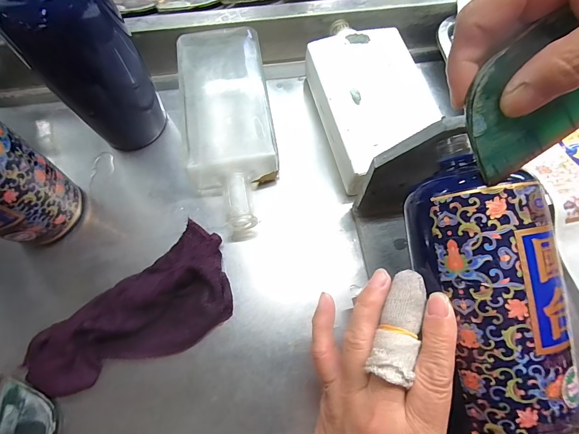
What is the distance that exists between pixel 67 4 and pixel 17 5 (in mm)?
30

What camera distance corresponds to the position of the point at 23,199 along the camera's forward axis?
0.26m

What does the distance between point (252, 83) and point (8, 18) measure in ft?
0.63

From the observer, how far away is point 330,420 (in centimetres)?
20.5

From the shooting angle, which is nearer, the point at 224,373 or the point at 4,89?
the point at 224,373

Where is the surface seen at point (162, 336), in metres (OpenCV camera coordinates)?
(-0.112, 0.106, 0.288)

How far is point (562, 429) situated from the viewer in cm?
17.6

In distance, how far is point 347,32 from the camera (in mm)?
368

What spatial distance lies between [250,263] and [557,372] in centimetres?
23.5

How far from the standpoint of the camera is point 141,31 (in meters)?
0.36

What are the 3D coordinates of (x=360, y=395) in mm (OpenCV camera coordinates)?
(42, 106, 193)

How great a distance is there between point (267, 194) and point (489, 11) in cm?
24.1

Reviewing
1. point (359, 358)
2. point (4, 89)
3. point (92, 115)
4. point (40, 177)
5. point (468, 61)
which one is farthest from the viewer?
point (4, 89)

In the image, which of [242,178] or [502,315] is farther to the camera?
[242,178]

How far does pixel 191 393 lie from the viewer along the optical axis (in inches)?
10.98

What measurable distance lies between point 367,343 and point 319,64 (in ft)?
0.94

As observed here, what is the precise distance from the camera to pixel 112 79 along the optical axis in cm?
29.4

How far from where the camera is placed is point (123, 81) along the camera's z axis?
0.30 m

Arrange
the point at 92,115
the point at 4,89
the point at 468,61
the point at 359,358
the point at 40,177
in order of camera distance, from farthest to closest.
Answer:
the point at 4,89 > the point at 92,115 > the point at 40,177 > the point at 359,358 > the point at 468,61

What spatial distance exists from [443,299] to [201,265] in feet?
0.63

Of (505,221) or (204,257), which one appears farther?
(204,257)

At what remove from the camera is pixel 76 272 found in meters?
0.31

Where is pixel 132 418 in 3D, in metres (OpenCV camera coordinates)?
(-0.131, 0.168, 0.272)
